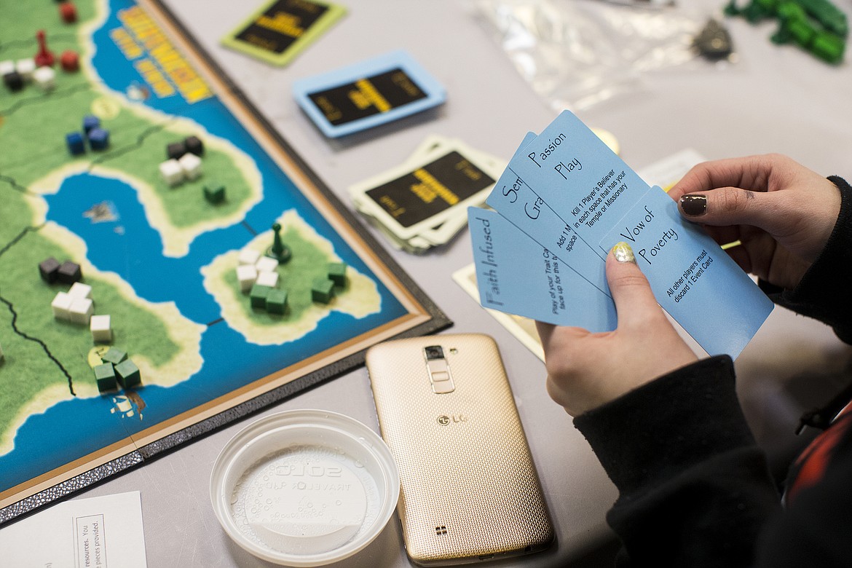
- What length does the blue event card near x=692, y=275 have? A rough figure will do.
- 8 centimeters
